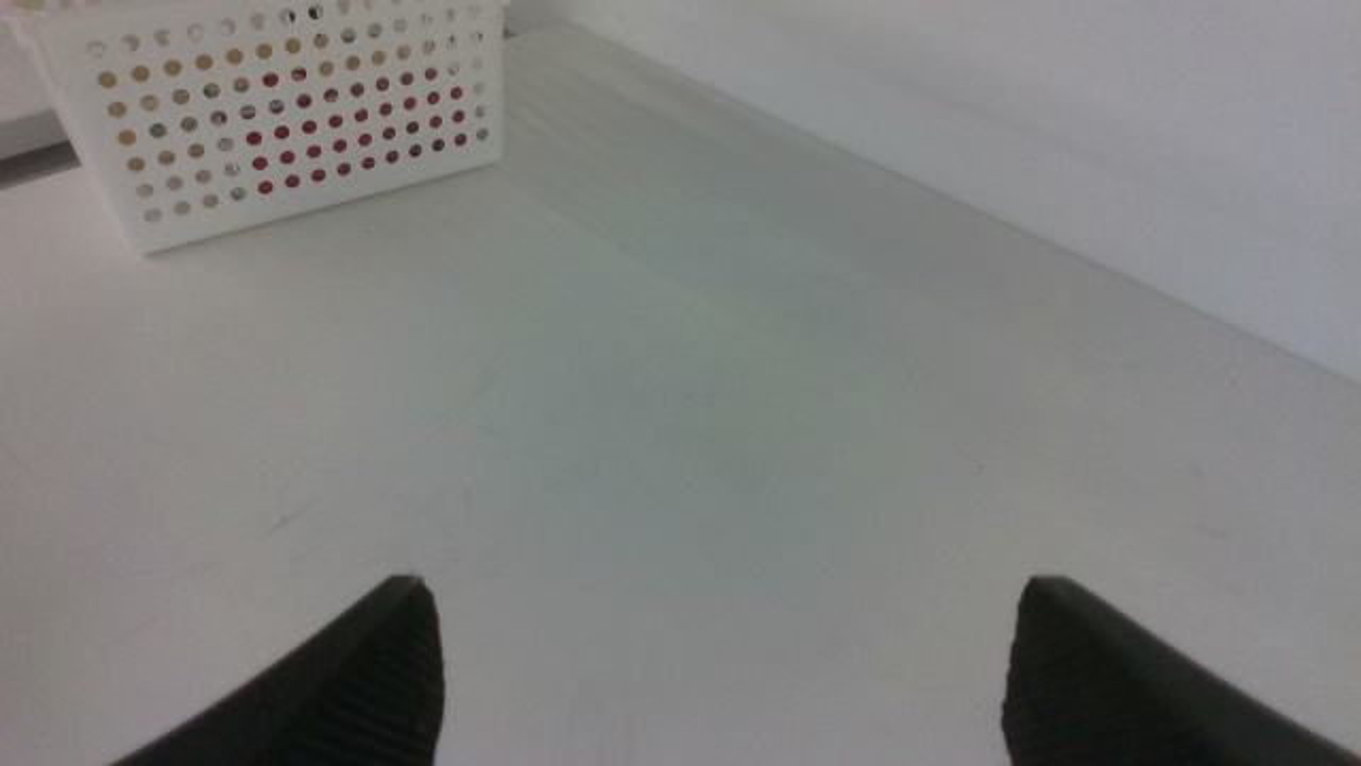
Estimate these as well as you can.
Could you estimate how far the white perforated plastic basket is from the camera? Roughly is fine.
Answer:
Approx. 528 mm
